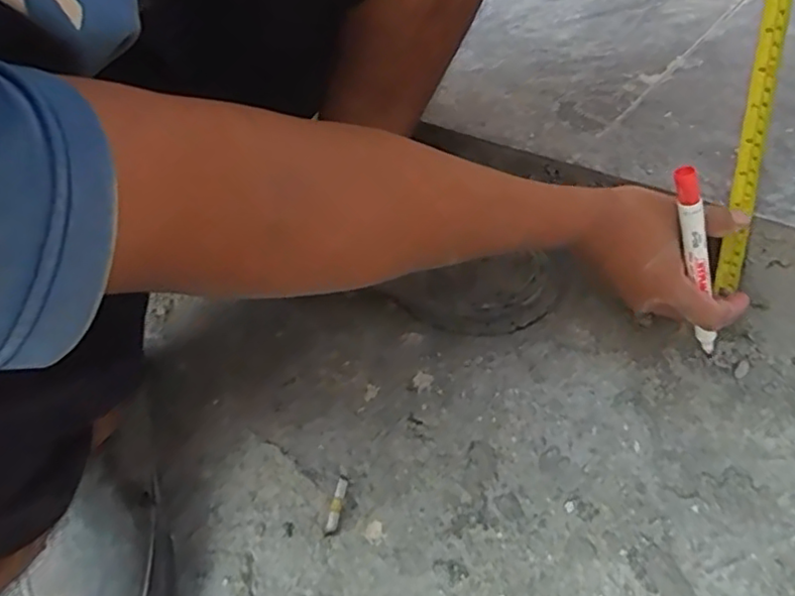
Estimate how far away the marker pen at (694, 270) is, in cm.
44.2
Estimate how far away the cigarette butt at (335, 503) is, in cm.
47.9
